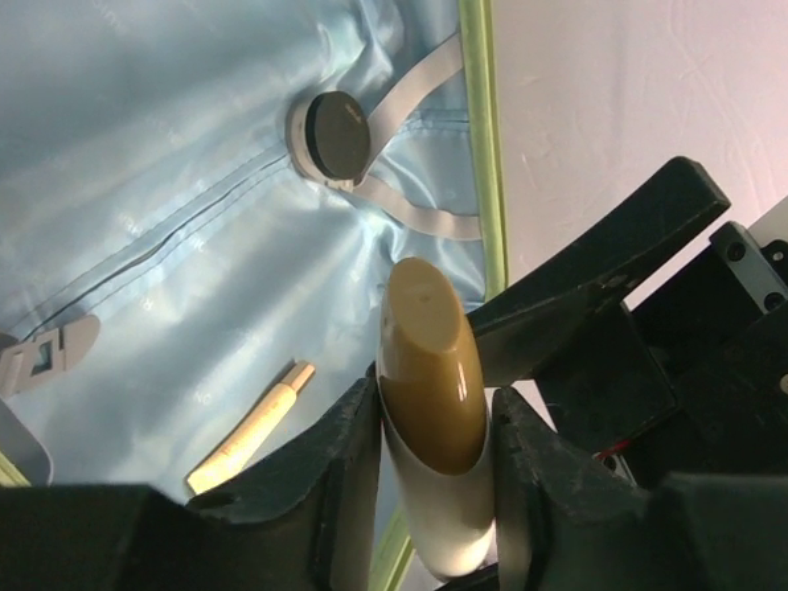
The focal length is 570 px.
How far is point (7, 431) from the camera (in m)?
0.221
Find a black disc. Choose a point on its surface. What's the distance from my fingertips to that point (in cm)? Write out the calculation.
Where the fingertips would meet: at (432, 389), depth ~ 14.9 cm
Black disc: at (336, 115), depth ~ 40.6 cm
Forward = object depth - fingertip depth = 40.6 - 14.9 = 25.7 cm
Right of the fingertips ~ -7.3 cm
Down from the fingertips ~ -16.4 cm
Distance = sqrt(forward**2 + right**2 + down**2) = sqrt(25.7**2 + (-7.3)**2 + (-16.4)**2) = 31.3 cm
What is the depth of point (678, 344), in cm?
19.3
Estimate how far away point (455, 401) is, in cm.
11.5
